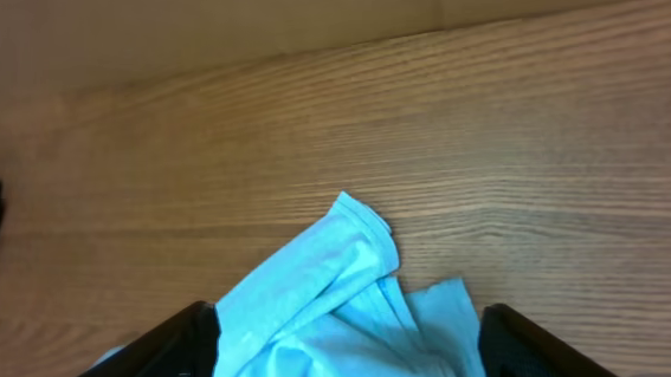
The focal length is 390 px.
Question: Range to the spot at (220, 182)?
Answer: 35.7 cm.

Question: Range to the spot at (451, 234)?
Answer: 27.9 cm.

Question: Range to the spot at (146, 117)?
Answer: 40.7 cm.

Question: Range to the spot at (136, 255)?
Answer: 36.9 cm.

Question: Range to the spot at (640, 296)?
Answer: 23.2 cm.

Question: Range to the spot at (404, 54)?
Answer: 32.5 cm.

